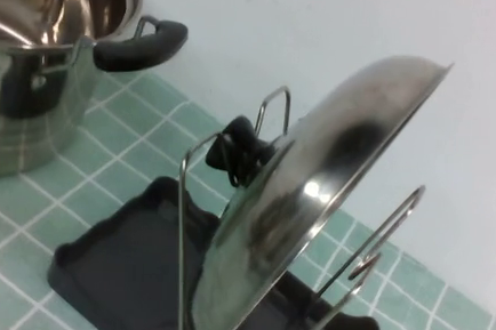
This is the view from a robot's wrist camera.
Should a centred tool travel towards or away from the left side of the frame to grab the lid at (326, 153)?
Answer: Away from
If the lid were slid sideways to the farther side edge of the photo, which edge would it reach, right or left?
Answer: Left
